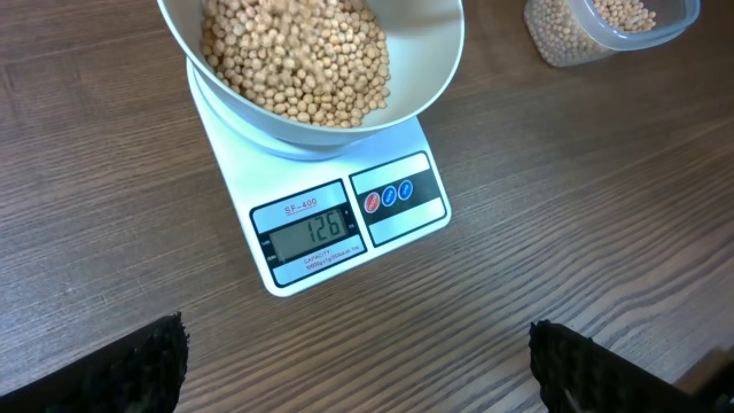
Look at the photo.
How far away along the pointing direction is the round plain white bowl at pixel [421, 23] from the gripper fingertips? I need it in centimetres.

21.0 cm from the fingertips.

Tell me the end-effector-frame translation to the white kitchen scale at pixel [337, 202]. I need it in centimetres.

Shift 2.1 cm left, 4.0 cm down and 16.6 cm forward.

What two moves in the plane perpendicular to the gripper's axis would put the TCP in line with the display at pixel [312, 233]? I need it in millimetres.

To line the gripper up with the display at pixel [312, 233] in its own frame, it should move 38 mm left and 56 mm down.

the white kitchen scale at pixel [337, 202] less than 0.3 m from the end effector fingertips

Yes.

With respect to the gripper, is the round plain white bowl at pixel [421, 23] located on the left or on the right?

Easy: right.

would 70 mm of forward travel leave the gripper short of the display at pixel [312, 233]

Yes.

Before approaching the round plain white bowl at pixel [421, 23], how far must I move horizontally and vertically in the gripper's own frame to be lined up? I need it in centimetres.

Move 3.6 cm right and 7.3 cm up.

